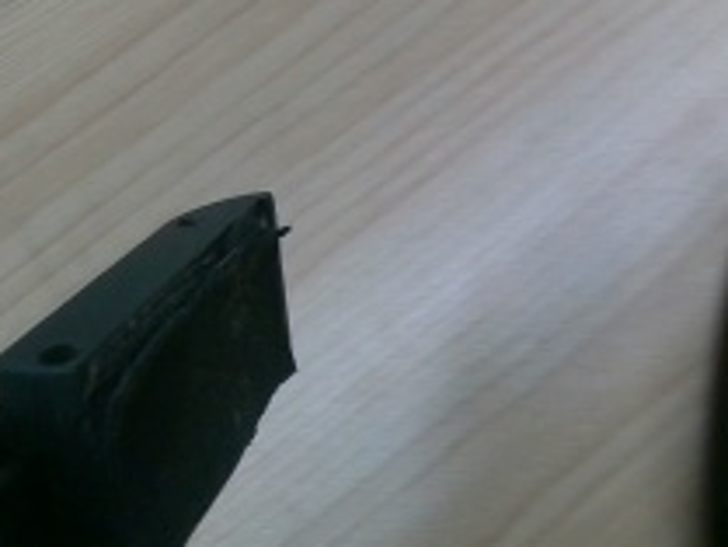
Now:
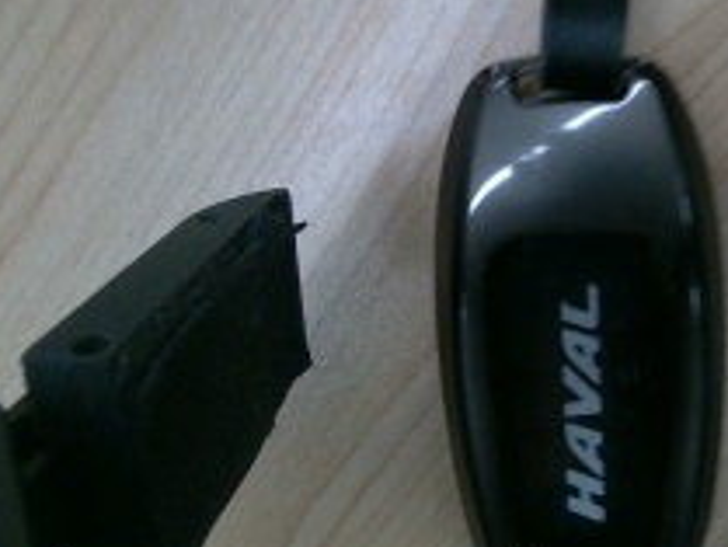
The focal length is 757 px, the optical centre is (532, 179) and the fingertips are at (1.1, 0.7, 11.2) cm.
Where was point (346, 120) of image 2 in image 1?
[664, 184]
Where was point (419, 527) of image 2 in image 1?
[634, 536]
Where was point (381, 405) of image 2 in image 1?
[630, 412]
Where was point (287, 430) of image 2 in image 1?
[524, 421]
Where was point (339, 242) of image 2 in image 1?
[634, 270]
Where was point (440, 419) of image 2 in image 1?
[685, 433]
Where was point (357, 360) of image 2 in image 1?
[620, 368]
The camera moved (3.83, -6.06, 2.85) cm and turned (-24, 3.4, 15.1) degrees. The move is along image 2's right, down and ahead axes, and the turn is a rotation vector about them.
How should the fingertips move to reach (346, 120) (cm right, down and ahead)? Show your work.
Match in image 1: (664, 184)
Lens distortion: small
Without the rotation = (664, 184) rotated by (24, -3.4, -15.1) degrees = (581, -180)
Shift in y = -180 - 120 = -300 px
Pixels from centre = -180 - 179 = -359 px
Depth = (focal length * move down - pixels from centre * move ahead) / shift = (757 * (-6.06) - (-359) * 2.85) / (-300) = (-4587.42 - (-1023.15)) / (-300) = -3564.27 / (-300) = 11.9 cm
Right of the camera = (x - centre x) * depth / focal length = (346 - 532) * 11.9 / 757 = -2.9 cm
Down from the camera = (y - centre y) * depth / focal length = (120 - 179) * 11.9 / 757 = -0.9 cm
From the fingertips = (right, down, depth) - fingertips = (-2.9, -0.9, 11.9) - (1.1, 0.7, 11.2) = (-4.0, -1.6, 0.7) cm
If I closed now, would that point be between the fingertips? maybe
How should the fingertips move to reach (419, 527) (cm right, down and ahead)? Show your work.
Match in image 1: (634, 536)
Lens distortion: small
Without the rotation = (634, 536) rotated by (24, -3.4, -15.1) degrees = (623, 169)
Shift in y = 169 - 527 = -358 px
Pixels from centre = 169 - 179 = -10 px
Depth = (focal length * move down - pixels from centre * move ahead) / shift = (757 * (-6.06) - (-10) * 2.85) / (-358) = (-4587.42 - (-28.5)) / (-358) = -4558.92 / (-358) = 12.7 cm
Right of the camera = (x - centre x) * depth / focal length = (419 - 532) * 12.7 / 757 = -1.9 cm
Down from the camera = (y - centre y) * depth / focal length = (527 - 179) * 12.7 / 757 = 5.8 cm
From the fingertips = (right, down, depth) - fingertips = (-1.9, 5.8, 12.7) - (1.1, 0.7, 11.2) = (-3.0, 5.1, 1.5) cm
If I closed now, would that point be between the fingertips? no
